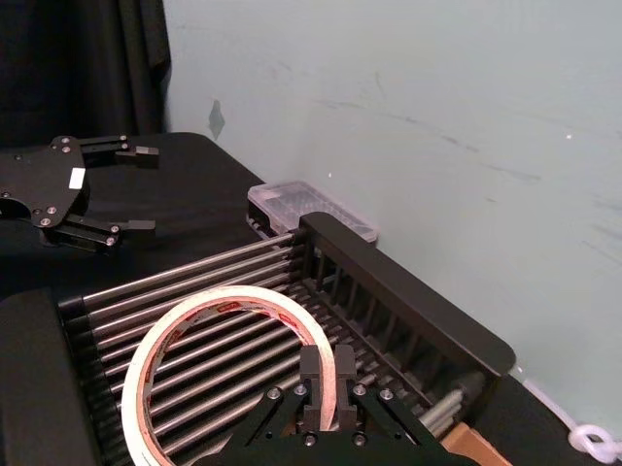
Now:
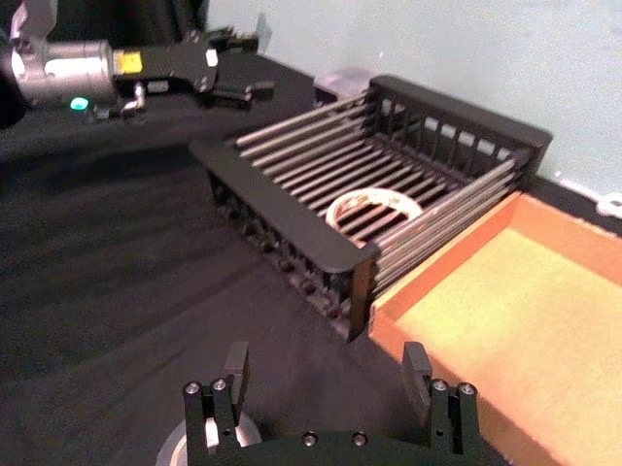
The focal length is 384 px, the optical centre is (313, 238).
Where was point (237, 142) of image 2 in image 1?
[85, 299]
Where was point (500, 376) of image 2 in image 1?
out of view
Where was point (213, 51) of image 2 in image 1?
[79, 170]
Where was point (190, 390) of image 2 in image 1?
out of view
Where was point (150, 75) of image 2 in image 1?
out of view
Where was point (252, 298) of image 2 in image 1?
out of view
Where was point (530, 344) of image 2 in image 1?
out of view
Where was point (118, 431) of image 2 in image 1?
out of view
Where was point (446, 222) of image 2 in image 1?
out of view
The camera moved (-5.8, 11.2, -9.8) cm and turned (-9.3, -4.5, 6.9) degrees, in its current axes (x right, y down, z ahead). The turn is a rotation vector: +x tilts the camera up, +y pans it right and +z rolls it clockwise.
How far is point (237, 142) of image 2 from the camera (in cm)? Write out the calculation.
In image 1: (85, 299)
Lens distortion: small
With the camera's turn undone = (85, 299) rotated by (9.3, 4.5, -6.9) degrees = (132, 259)
Shift in y = 259 - 142 = 117 px
Pixels from centre = 259 - 238 = 21 px
Depth = (focal length * move down - pixels from centre * move ahead) / shift = (384 * 11.2 - 21 * (-9.8)) / 117 = (4300.8 - (-205.8)) / 117 = 4506.6 / 117 = 38.5 cm
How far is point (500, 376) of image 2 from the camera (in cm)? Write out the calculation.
In image 1: out of view, so can't triangulate
Estimated depth ≈ 26.2 cm
